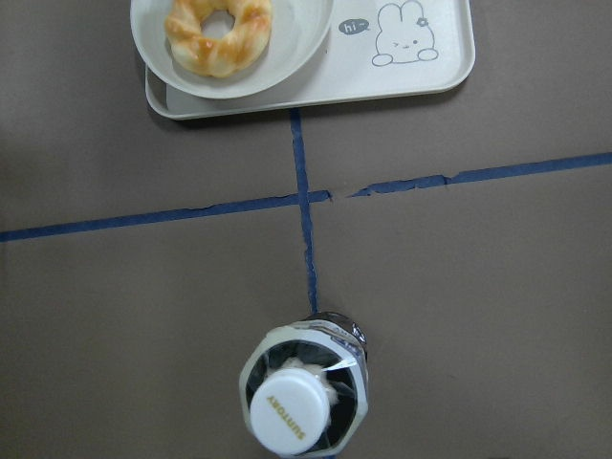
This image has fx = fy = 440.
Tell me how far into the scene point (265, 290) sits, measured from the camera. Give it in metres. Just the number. 0.396
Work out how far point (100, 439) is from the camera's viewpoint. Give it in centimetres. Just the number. 39.6
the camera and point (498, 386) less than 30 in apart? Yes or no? yes
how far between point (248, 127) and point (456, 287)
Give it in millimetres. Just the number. 239
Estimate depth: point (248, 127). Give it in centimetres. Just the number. 42.2
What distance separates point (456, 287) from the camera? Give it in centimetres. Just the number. 37.4
